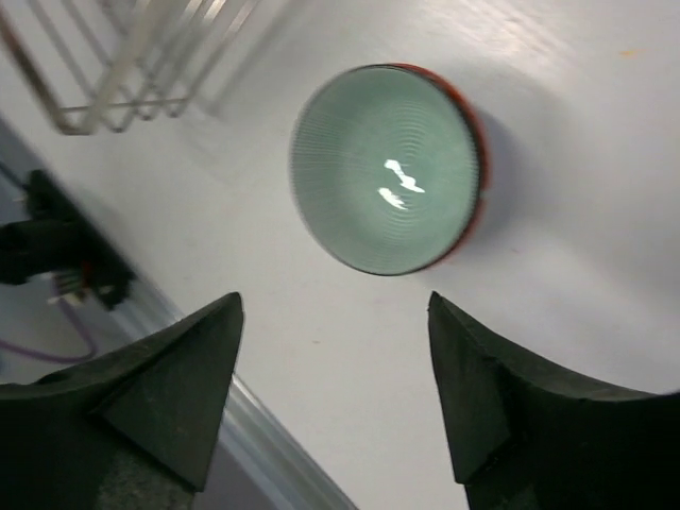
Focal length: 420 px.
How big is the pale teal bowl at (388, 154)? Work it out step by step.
True size ≈ 11.1 cm
Opposite edges: (387, 66), (387, 274)
Size in the image = 274 − 66 = 208 px
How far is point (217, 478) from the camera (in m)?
0.490
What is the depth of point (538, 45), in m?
0.234
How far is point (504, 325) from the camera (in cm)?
28.2
